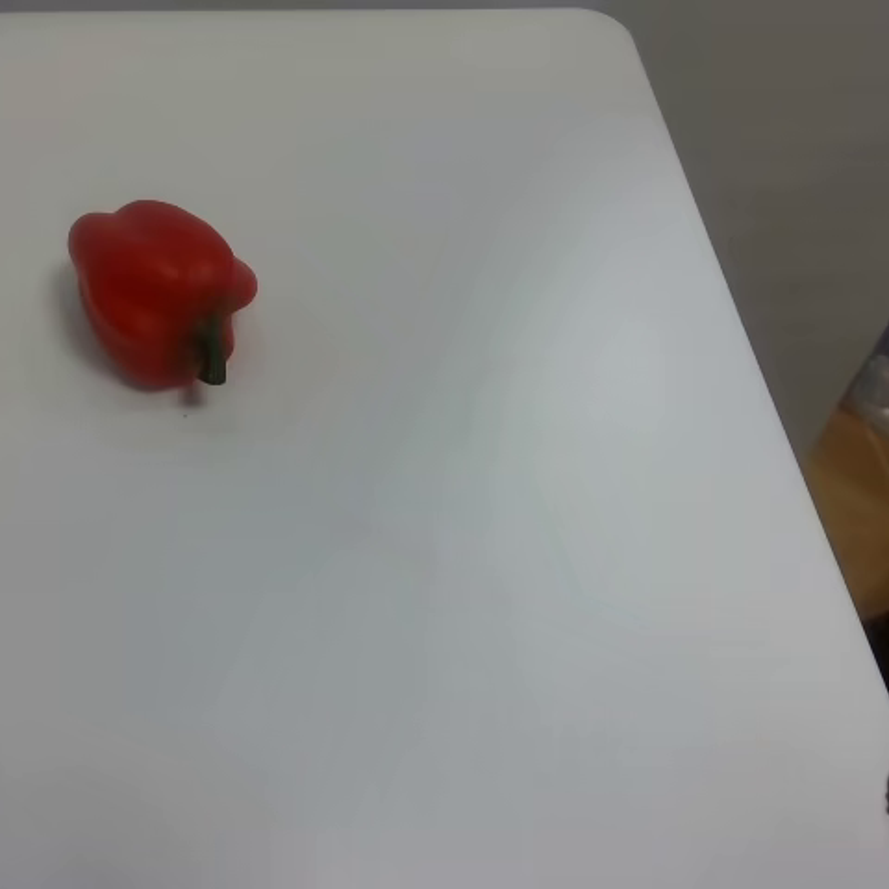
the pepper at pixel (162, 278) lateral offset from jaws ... Left by 9 cm
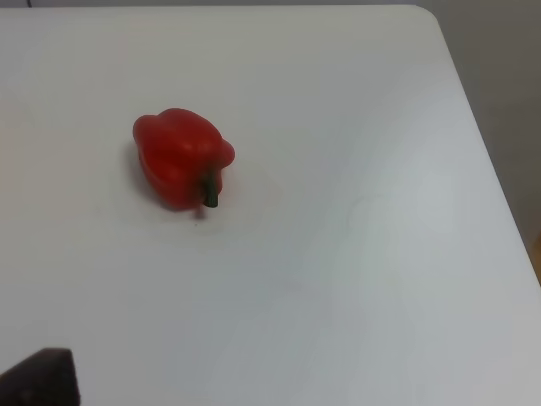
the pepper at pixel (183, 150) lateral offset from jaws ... Left by 9 cm
